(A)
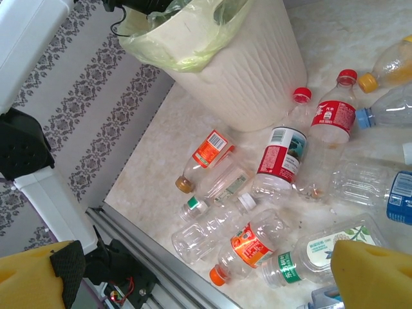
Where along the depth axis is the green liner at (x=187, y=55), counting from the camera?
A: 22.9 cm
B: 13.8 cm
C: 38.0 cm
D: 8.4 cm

C

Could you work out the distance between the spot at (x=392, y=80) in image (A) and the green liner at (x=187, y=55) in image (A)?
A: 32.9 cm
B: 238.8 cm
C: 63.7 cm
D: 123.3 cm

A

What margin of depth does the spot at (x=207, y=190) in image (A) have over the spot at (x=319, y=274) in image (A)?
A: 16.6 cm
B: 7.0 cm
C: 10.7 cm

A

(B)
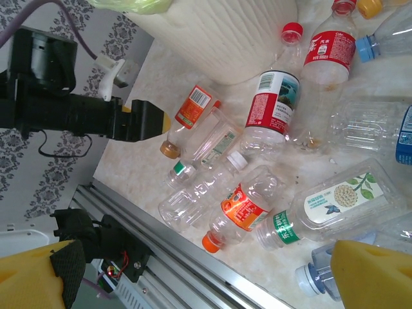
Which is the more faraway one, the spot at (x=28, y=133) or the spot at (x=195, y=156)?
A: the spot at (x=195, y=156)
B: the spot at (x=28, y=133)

A

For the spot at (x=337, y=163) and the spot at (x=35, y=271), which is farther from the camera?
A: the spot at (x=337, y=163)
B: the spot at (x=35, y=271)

A

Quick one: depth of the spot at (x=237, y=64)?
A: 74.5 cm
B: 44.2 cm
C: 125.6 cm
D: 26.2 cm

B

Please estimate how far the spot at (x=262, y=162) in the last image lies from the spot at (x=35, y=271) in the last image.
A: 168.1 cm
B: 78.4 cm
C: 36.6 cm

C

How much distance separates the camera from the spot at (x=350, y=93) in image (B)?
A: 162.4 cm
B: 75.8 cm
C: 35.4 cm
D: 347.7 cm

C

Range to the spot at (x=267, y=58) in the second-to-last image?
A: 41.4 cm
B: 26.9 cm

A

